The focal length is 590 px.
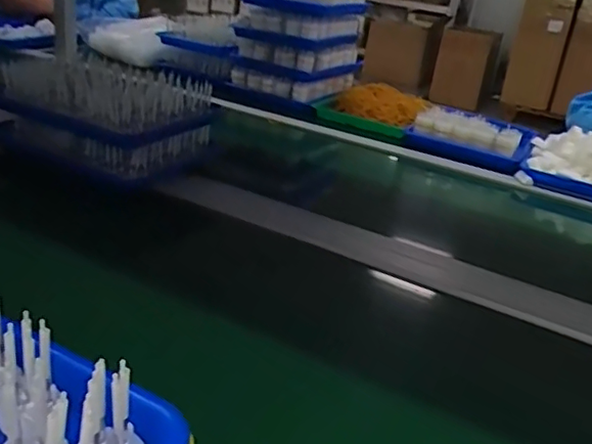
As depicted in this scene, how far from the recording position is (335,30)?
145.8cm

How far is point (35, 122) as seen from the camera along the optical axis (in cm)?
95.6

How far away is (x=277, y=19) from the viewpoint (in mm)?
1395

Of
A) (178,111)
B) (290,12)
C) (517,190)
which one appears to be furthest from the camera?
(290,12)

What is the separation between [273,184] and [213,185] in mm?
631

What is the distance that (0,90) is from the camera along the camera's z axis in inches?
37.51

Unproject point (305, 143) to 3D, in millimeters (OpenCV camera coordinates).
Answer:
(23, -198, 1498)

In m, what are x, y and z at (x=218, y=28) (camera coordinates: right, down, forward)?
(-0.210, -0.524, 1.601)

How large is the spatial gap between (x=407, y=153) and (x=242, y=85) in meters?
0.451

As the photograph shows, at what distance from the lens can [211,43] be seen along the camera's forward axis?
1554 mm

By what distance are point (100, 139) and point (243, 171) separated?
698mm

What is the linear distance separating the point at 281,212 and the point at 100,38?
110.1cm

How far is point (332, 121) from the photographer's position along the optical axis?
1.400 m

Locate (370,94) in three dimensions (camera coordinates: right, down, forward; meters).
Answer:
(0.175, -0.300, 1.399)

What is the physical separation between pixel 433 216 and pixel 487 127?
101.0 centimetres

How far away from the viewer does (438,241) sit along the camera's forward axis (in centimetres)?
226.9

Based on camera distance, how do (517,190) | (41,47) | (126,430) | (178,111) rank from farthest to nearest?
(41,47) → (517,190) → (178,111) → (126,430)

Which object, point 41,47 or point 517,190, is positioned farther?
point 41,47

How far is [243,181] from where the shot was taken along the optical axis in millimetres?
1575

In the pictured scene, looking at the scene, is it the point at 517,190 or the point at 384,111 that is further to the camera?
the point at 384,111

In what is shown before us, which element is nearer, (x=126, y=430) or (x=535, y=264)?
(x=126, y=430)

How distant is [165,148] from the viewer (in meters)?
0.911

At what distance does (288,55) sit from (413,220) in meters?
0.942
